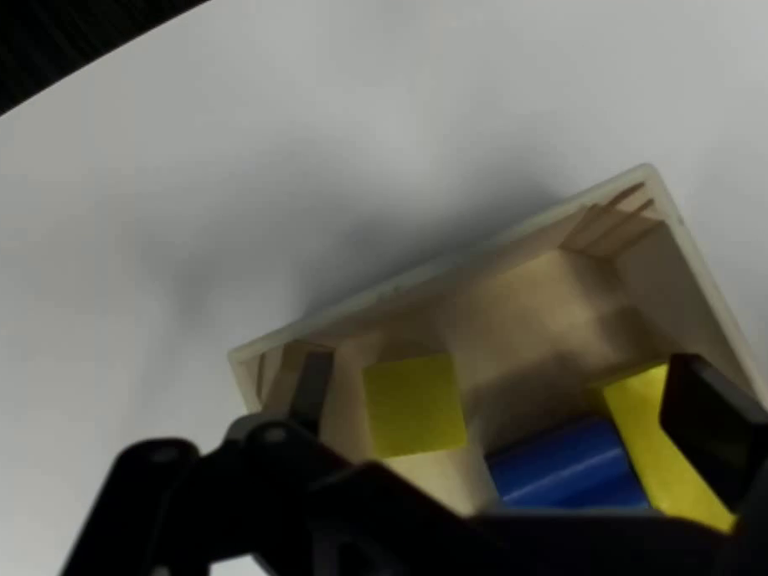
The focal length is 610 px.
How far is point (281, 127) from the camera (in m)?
0.251
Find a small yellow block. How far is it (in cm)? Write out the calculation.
Pixel: (411, 386)
Endpoints: (407, 360), (421, 451)
Size in pixels = sqrt((421 - 407)^2 + (451 - 360)^2) = 92 px
Physical size ≈ 3.0 cm
Distance = focal length * physical size / size in pixels = 610 * 3.0 / 92 = 19.9 cm
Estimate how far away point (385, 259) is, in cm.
24.0
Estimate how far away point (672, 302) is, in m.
0.188
